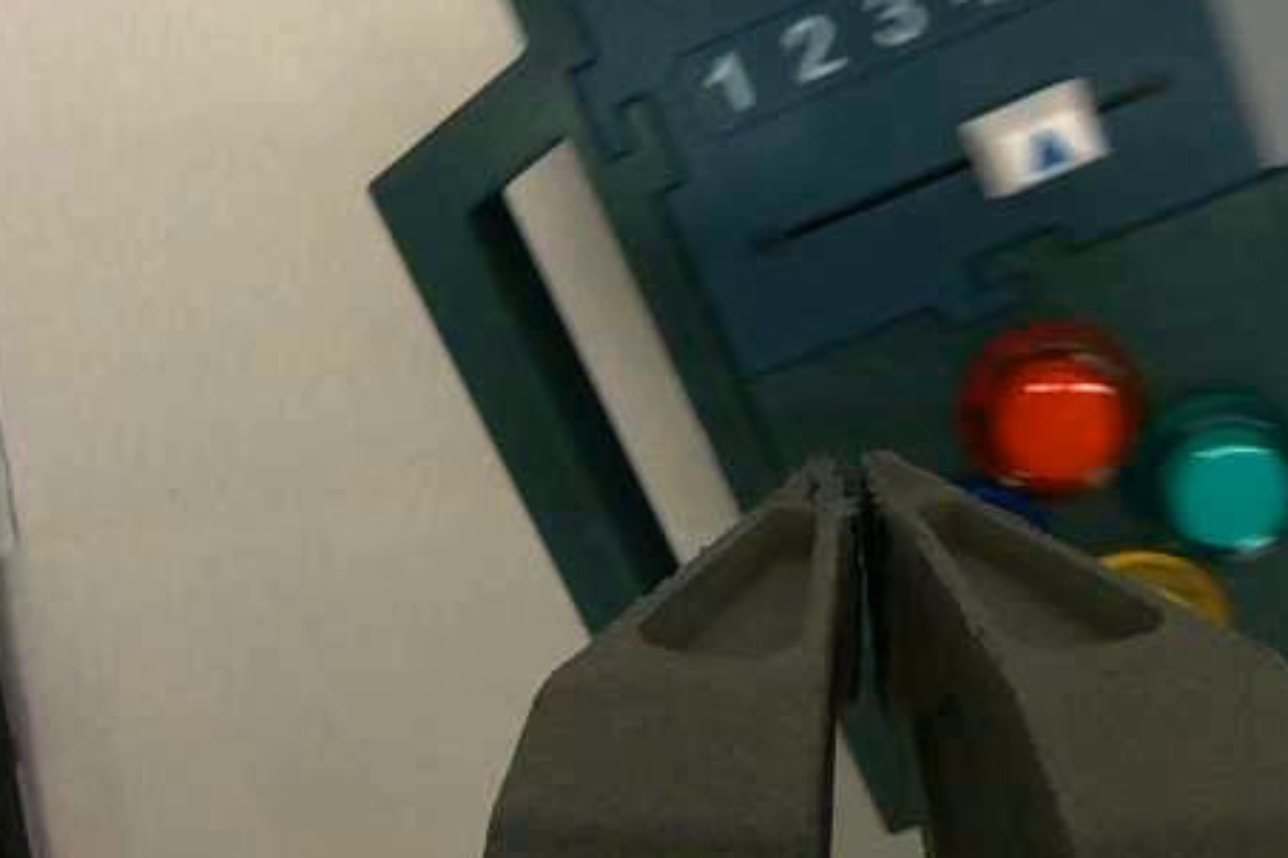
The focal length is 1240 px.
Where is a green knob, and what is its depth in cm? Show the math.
Position in the image: (1235, 490)
Edge pixels: (1222, 399), (1238, 551)
Apparent size = sqrt((1238 - 1222)^2 + (551 - 399)^2) = 153 px
Physical size ≈ 2.7 cm
Depth = focal length * physical size / apparent size = 1240 * 2.7 / 153 = 21.9 cm
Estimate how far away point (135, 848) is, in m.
0.355
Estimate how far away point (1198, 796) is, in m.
0.070
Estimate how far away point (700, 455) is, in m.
0.289
